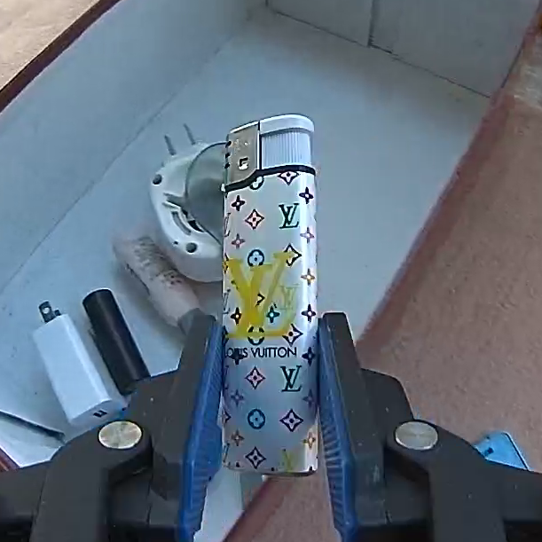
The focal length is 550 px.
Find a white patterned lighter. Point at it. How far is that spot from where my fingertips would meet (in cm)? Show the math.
Where the fingertips would meet: pixel (272, 340), depth ≈ 12.9 cm
White patterned lighter: pixel (271, 284), depth ≈ 11.9 cm
Forward = object depth − fingertip depth = 11.9 − 12.9 = -1.0 cm
Right of the fingertips ≈ 0.0 cm
Down from the fingertips ≈ -1.6 cm
Distance = √(forward² + right² + down²) = √((-1.0)² + 0.0² + (-1.6)²) = 1.9 cm
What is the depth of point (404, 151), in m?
0.312
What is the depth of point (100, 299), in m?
0.259
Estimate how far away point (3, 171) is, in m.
0.246
